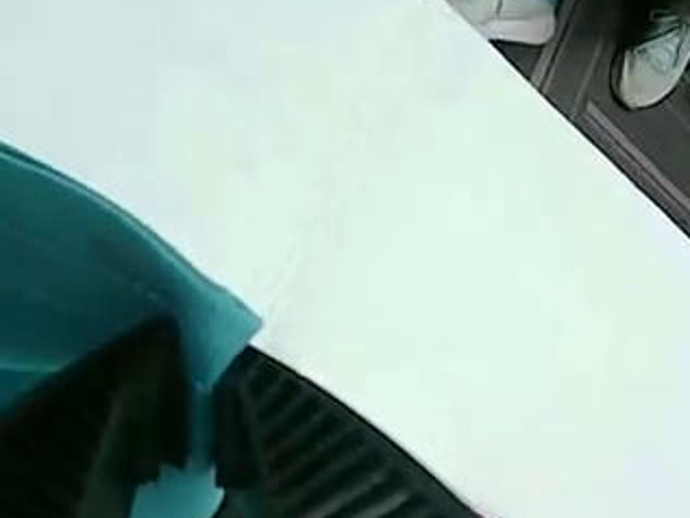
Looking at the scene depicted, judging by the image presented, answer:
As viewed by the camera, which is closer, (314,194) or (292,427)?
(292,427)

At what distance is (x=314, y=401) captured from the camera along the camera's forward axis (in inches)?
4.72

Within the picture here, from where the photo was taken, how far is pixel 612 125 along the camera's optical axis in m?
1.703

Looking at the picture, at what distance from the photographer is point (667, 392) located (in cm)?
50.7

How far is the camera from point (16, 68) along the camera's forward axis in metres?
0.347

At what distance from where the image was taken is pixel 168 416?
0.424 feet

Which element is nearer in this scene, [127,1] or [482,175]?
[127,1]

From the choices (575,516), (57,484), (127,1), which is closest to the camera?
(57,484)

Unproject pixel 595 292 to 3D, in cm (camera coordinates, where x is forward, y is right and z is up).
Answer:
(49.4, 12.1, -1.6)

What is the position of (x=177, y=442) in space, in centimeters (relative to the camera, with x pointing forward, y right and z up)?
(13.3, -2.3, -2.5)

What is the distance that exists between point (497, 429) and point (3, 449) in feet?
1.168

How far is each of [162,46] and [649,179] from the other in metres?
1.463

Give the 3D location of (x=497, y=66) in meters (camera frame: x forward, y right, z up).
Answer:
(0.489, 0.075, 0.095)

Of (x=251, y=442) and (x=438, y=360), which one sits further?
(x=438, y=360)

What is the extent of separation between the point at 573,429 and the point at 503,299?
2.67 inches

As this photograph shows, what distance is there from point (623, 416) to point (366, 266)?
0.156 m

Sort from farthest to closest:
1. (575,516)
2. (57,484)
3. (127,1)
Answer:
(575,516)
(127,1)
(57,484)

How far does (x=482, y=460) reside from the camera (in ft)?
1.419

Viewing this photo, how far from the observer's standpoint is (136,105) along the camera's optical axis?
37.3 centimetres

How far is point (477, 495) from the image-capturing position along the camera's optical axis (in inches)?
16.85

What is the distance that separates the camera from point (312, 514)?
10.0cm

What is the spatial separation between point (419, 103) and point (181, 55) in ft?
0.396

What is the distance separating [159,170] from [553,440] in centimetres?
21.9
